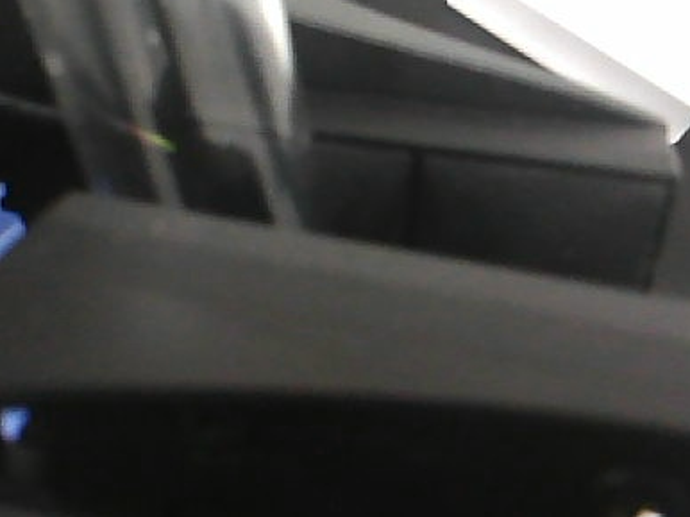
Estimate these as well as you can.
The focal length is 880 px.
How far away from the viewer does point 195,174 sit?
around 9.0cm
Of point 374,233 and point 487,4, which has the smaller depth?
point 374,233
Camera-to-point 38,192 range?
around 10.4cm
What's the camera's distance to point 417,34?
around 11.0cm
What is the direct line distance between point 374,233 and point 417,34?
around 2.7cm
